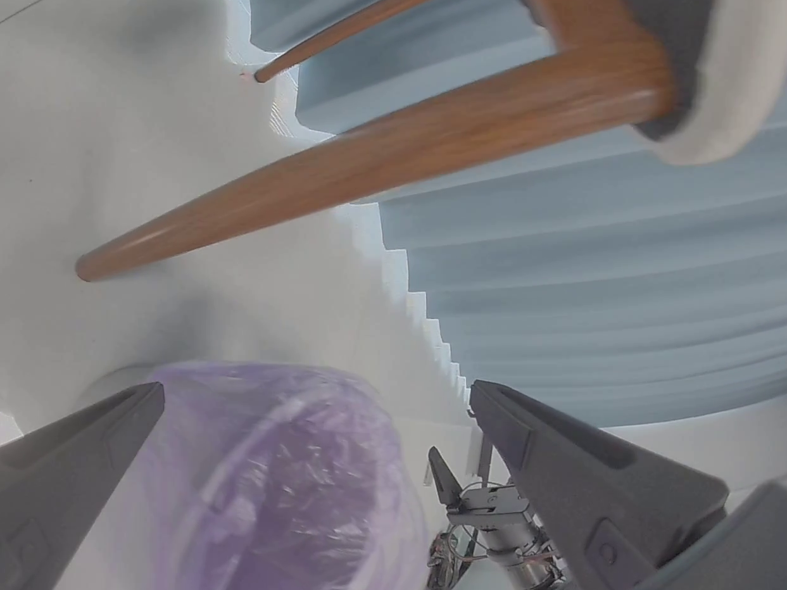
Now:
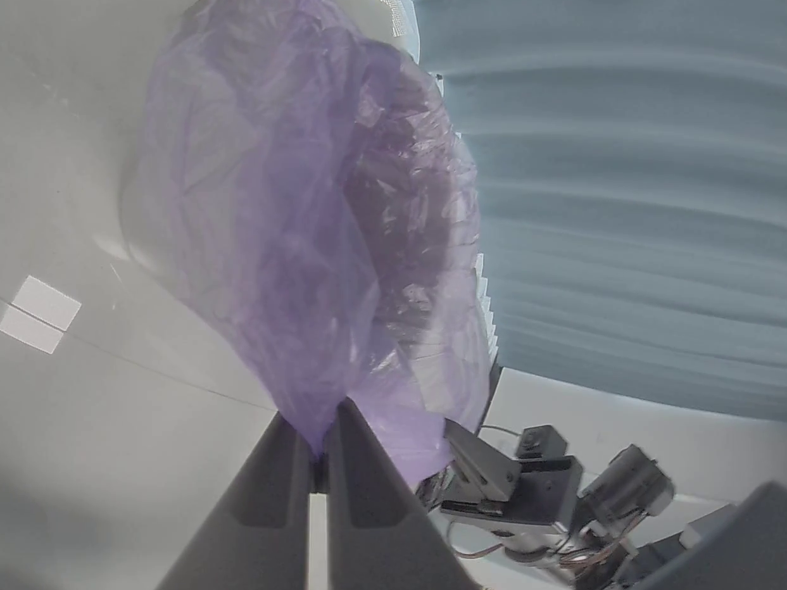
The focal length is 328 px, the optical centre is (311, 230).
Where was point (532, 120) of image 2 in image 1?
[473, 235]
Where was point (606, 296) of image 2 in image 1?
[579, 357]
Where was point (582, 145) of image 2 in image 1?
[527, 240]
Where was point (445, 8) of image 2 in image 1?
hidden
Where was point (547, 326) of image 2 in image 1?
[529, 389]
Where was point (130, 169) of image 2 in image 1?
hidden
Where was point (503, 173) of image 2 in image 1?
[453, 280]
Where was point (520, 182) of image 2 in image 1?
[471, 286]
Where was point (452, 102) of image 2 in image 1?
[390, 224]
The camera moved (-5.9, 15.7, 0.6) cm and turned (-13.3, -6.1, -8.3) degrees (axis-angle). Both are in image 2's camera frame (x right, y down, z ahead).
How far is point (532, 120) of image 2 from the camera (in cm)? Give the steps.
Same point in image 1: (473, 235)
Lens distortion: too large to triangulate
Estimated depth ~ 61.7 cm
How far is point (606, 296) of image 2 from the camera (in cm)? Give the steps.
Same point in image 1: (579, 357)
Lens distortion: too large to triangulate
Estimated depth ~ 98.7 cm
